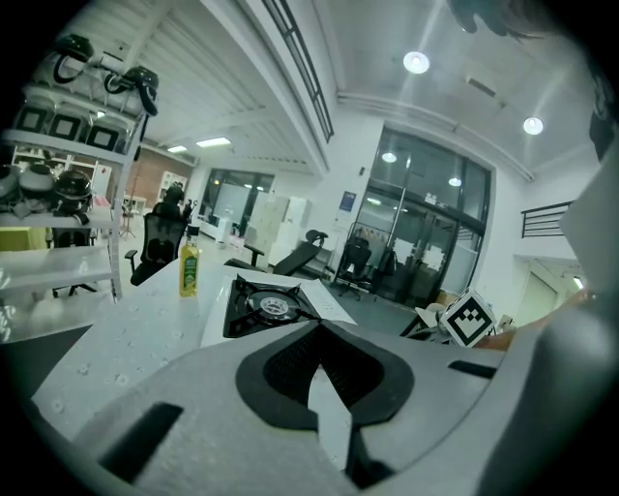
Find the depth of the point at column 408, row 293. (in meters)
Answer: 3.218 meters
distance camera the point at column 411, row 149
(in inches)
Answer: 121.6 inches
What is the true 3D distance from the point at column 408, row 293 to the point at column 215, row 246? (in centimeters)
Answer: 530.5 centimeters
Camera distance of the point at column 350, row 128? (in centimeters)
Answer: 320.0 centimeters
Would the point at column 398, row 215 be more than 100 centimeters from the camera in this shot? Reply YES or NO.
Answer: YES
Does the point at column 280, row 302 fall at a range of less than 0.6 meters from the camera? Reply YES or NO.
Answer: YES
